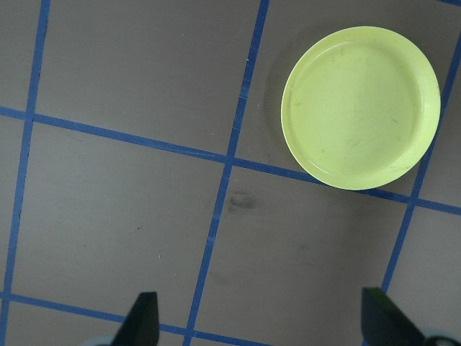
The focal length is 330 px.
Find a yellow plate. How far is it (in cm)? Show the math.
Pixel: (361, 101)
Edge pixels: (360, 27), (360, 189)
Span in pixels = 189 − 27 = 162 px
Real span ≈ 18.6 cm
Depth = focal length × real span / span in pixels = 330 × 18.6 / 162 = 37.9 cm
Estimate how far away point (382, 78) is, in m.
0.392
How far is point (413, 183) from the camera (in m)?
0.418
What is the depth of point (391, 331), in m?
0.118
